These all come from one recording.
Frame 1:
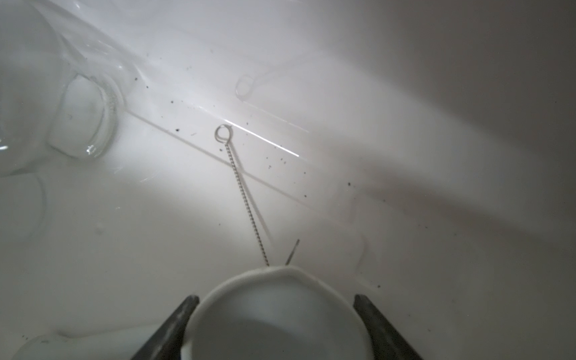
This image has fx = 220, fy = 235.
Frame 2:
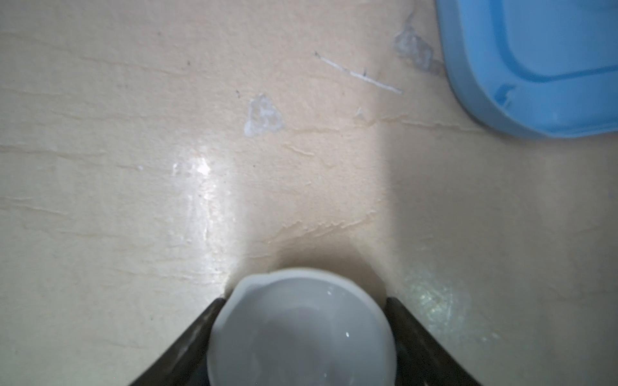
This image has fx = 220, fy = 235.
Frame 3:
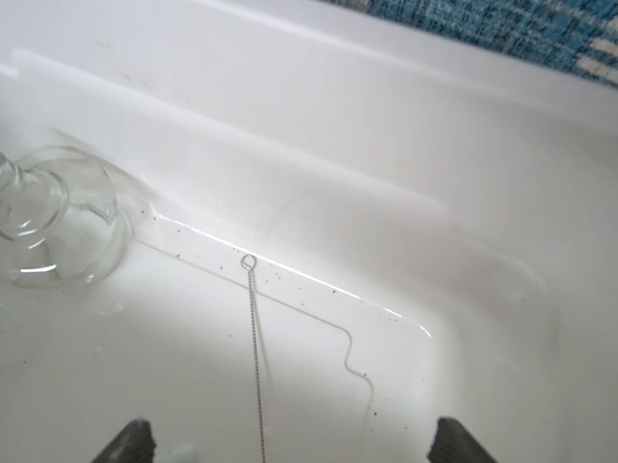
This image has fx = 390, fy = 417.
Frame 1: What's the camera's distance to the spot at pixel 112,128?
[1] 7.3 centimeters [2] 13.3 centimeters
[2] 13.3 centimeters
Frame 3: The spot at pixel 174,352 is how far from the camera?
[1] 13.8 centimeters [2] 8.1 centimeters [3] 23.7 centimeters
[3] 23.7 centimeters
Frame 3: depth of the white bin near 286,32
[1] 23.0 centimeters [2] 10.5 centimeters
[2] 10.5 centimeters
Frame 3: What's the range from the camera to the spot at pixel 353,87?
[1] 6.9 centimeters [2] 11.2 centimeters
[2] 11.2 centimeters
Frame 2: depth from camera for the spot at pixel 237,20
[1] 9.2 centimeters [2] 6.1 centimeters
[1] 9.2 centimeters
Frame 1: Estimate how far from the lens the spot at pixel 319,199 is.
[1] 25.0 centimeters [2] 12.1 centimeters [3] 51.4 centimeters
[2] 12.1 centimeters
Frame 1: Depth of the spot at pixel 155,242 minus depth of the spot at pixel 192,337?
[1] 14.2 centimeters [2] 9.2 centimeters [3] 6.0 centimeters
[3] 6.0 centimeters
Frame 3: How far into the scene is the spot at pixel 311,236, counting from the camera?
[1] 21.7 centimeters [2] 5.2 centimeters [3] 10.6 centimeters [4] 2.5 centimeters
[1] 21.7 centimeters
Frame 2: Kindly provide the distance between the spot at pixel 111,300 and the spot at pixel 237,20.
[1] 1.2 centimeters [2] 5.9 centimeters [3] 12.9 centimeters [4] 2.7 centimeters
[3] 12.9 centimeters
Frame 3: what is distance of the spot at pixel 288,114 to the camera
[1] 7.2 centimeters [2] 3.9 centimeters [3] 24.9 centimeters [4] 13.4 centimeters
[4] 13.4 centimeters
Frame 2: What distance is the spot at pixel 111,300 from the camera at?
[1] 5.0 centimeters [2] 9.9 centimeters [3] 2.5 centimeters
[2] 9.9 centimeters
